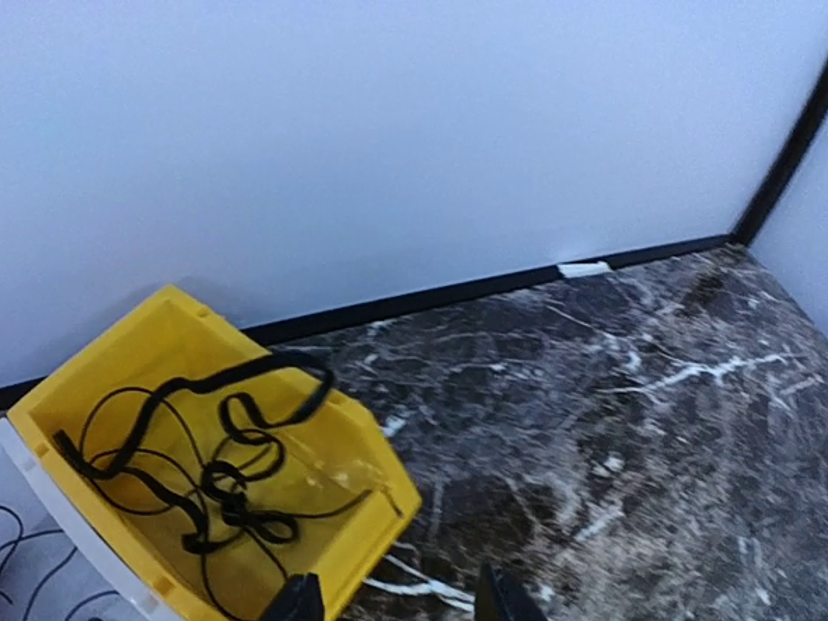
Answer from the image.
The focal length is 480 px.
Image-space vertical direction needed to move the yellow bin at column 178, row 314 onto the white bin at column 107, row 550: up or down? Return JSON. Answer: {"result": "down"}
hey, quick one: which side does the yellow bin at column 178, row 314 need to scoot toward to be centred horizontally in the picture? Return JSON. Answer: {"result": "right"}
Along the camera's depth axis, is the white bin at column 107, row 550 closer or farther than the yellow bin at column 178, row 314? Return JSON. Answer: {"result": "closer"}
